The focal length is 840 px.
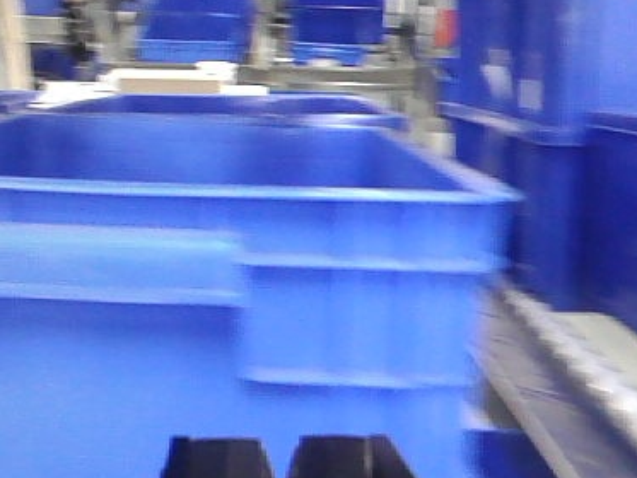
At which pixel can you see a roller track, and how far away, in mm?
(632, 429), 509 mm

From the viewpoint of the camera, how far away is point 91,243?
0.321 m

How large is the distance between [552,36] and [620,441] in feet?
1.242

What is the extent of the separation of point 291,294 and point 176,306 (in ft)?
0.154

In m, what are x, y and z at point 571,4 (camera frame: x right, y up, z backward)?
(0.207, 0.194, -0.720)

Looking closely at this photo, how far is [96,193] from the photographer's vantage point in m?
0.329

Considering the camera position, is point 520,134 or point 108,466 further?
point 520,134

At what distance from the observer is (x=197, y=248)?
32.2cm

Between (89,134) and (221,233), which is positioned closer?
(221,233)

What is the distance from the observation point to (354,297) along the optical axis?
34.4 centimetres

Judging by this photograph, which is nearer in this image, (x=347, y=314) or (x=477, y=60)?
(x=347, y=314)

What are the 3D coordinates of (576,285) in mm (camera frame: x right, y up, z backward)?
(233, -43, -783)

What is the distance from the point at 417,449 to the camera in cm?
36.6

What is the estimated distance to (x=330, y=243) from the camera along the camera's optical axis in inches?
13.28

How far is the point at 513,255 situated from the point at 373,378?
488mm

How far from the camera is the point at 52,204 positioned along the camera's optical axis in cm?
32.9

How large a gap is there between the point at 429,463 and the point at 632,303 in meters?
0.378

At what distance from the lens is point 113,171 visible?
71.8cm
